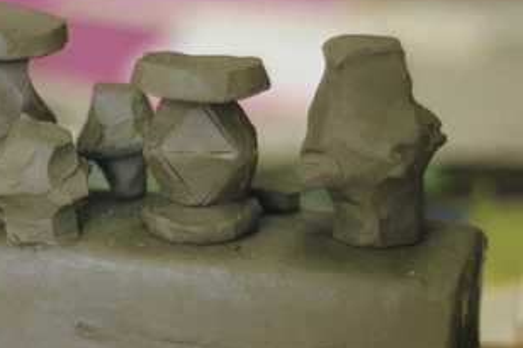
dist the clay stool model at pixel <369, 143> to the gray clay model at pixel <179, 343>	7.1 cm
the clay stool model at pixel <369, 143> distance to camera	69.3 cm
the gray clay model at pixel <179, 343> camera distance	70.1 cm
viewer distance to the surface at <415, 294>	68.1 cm
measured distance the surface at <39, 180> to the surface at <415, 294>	10.1 cm
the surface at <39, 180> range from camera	69.8 cm
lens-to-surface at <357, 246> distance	70.2 cm
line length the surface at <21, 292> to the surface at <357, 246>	8.8 cm
